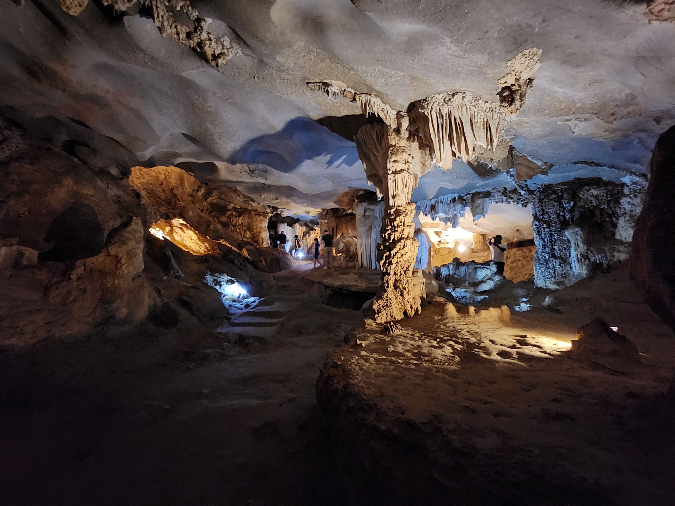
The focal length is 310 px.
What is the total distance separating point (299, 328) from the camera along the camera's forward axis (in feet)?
26.9

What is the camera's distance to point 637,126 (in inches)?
242

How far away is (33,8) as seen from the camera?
4.38m

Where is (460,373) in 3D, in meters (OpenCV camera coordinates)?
(1.36, 1.33, 3.44)

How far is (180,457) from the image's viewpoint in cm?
306

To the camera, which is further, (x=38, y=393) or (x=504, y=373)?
(x=38, y=393)

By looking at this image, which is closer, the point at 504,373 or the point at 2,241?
the point at 504,373

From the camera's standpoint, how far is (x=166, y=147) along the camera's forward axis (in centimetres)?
820

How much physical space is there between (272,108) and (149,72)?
7.33 ft

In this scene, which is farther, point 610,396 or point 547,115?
point 547,115

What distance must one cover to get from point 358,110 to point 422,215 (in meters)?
9.70

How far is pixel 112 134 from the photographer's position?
24.2ft

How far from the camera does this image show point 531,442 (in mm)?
1979

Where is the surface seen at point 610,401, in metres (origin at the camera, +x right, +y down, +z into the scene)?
(2.16, 1.18, 2.46)

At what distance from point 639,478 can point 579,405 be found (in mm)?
885

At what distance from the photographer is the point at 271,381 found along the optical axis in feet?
16.4

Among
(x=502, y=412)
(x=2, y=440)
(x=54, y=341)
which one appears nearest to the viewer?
(x=502, y=412)

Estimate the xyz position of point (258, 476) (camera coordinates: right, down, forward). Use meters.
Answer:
(-0.71, 2.01, 2.77)

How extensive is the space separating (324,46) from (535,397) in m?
5.02

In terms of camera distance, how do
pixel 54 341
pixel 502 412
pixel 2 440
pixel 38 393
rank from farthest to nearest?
1. pixel 54 341
2. pixel 38 393
3. pixel 2 440
4. pixel 502 412

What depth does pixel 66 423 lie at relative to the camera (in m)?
3.60

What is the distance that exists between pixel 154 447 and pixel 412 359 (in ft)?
9.84

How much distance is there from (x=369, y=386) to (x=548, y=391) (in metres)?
1.62
